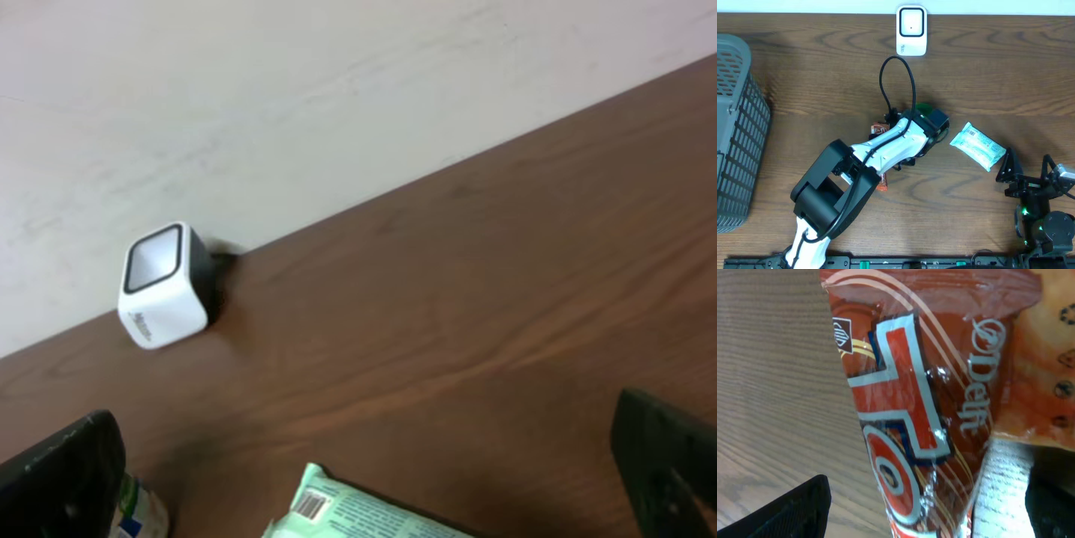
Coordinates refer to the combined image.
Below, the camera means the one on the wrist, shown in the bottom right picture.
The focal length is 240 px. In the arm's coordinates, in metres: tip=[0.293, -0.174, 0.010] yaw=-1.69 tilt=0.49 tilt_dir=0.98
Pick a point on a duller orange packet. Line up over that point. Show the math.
Duller orange packet: pixel (1058, 366)
Going straight down, the gripper lands at: (924, 489)
Gap right in the image ≈ 0.040 m
Gap up in the image ≈ 0.051 m
Image right, in the arm's axes = (cos(yaw), sin(yaw)) = (cos(-1.69), sin(-1.69)) = (-0.119, -0.993)
Image up, in the arm's axes = (-sin(yaw), cos(yaw)) = (0.993, -0.119)
Move = gap right · image right + gap up · image up = 0.040 · (-0.119, -0.993) + 0.051 · (0.993, -0.119) = (0.046, -0.046) m
Goal = tip + move = (0.293, -0.174) + (0.046, -0.046) = (0.339, -0.220) m
Length of the move = √(0.046² + (-0.046)²) = 0.065 m
Already lined up (within 0.02 m)? 0.065 ≥ 0.02, so no
